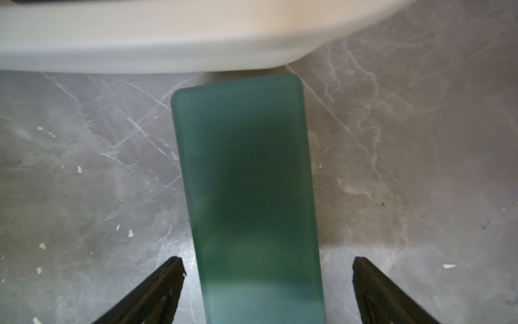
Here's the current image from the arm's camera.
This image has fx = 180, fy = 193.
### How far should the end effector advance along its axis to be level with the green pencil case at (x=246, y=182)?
approx. 2.2 centimetres

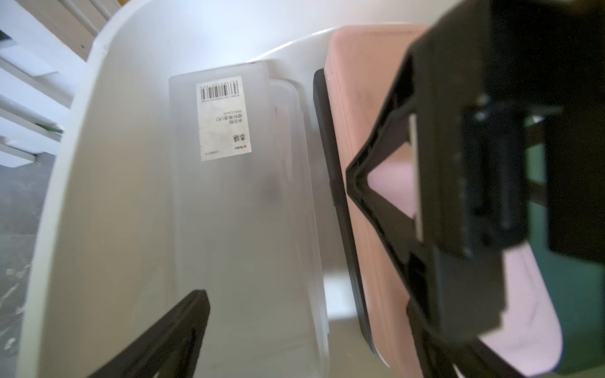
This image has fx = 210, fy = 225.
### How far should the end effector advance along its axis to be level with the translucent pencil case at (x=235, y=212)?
approx. 4.1 centimetres

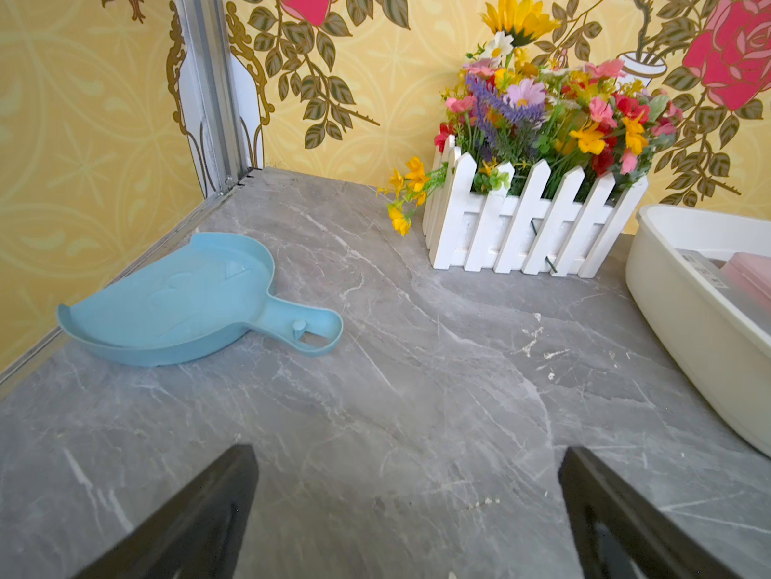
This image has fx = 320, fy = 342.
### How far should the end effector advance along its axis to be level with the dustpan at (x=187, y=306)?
approx. 16.6 centimetres

